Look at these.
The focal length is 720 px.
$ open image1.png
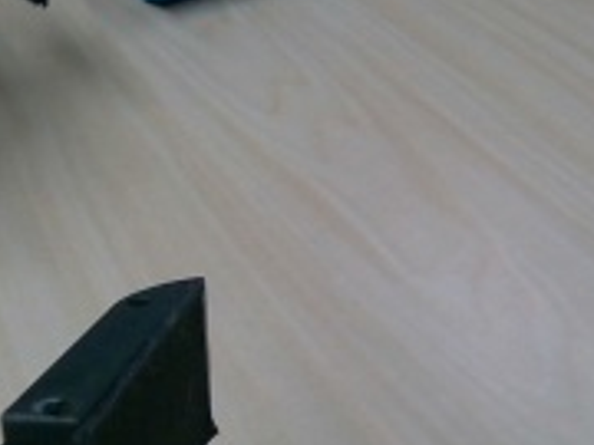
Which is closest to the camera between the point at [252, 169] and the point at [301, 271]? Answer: point at [301, 271]
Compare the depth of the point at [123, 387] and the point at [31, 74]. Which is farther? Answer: point at [31, 74]
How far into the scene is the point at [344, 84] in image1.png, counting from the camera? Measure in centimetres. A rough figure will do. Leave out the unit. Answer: 33
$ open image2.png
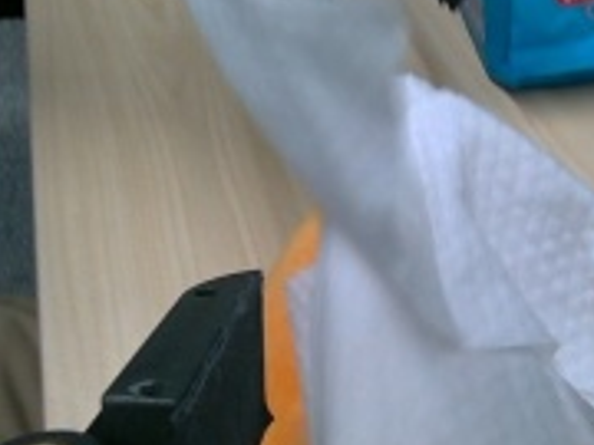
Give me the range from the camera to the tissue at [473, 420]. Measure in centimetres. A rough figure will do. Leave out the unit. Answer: 8
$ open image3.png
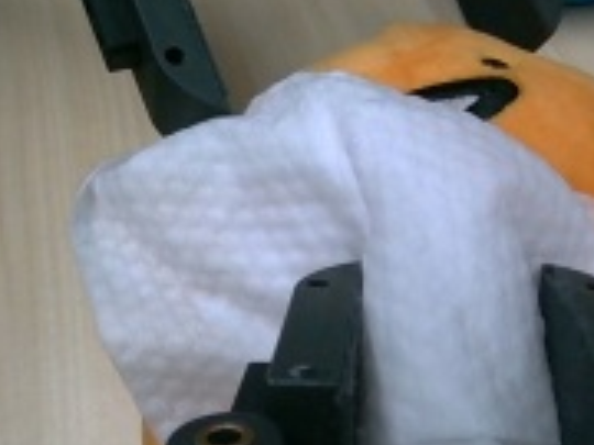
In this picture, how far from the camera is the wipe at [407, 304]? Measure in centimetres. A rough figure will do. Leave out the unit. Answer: 8
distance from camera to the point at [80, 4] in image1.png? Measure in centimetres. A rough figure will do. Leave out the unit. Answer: 41
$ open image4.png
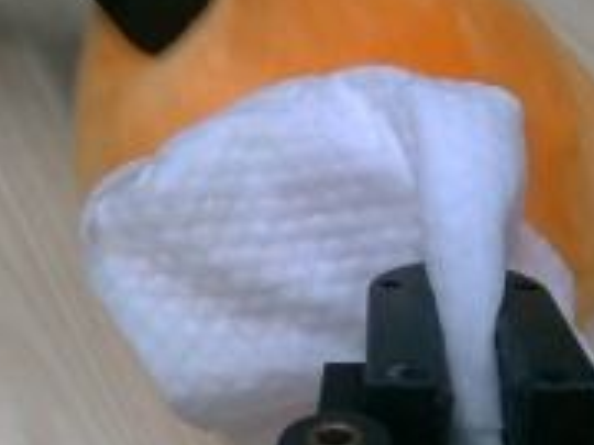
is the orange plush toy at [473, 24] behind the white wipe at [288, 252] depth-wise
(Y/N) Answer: Y
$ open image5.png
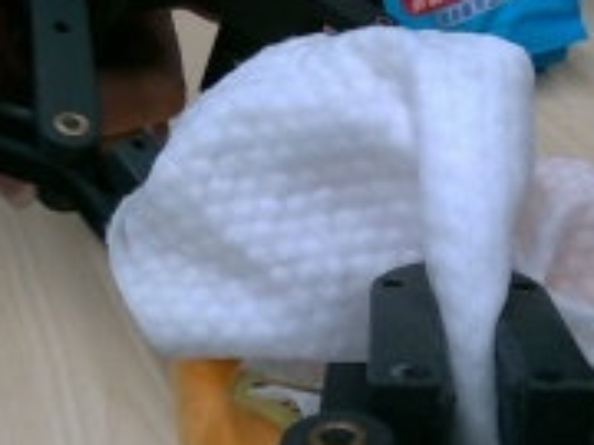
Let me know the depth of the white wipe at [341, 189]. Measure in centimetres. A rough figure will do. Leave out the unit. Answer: 11
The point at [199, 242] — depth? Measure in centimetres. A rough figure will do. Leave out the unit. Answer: 11
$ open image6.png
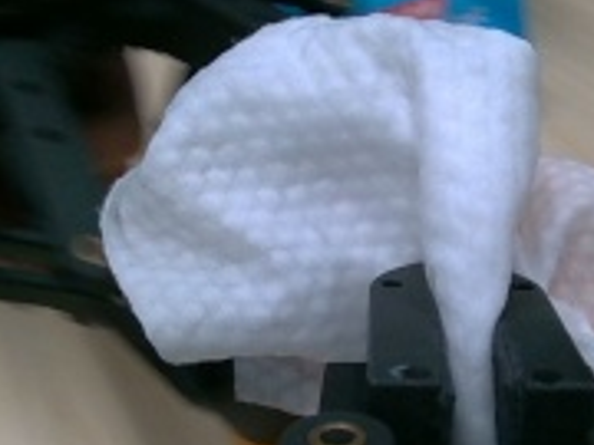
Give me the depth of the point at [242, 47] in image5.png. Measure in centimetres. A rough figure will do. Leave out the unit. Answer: 21
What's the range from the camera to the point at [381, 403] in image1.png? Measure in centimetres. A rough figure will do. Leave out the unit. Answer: 21
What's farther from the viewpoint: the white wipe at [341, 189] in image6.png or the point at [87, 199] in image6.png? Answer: point at [87, 199] in image6.png
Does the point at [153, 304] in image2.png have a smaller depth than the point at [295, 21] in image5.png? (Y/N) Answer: N
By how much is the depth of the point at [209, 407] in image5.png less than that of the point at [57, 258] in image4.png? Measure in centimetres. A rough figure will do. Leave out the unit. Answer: 9
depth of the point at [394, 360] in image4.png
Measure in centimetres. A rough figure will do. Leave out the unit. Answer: 7
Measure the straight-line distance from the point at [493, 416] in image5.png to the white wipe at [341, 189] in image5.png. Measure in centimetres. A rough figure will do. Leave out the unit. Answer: 4
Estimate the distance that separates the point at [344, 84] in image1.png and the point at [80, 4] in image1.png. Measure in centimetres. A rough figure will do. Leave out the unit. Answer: 17
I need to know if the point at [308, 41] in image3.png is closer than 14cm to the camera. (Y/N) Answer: N
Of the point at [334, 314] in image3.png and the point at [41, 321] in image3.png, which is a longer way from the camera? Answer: point at [41, 321] in image3.png
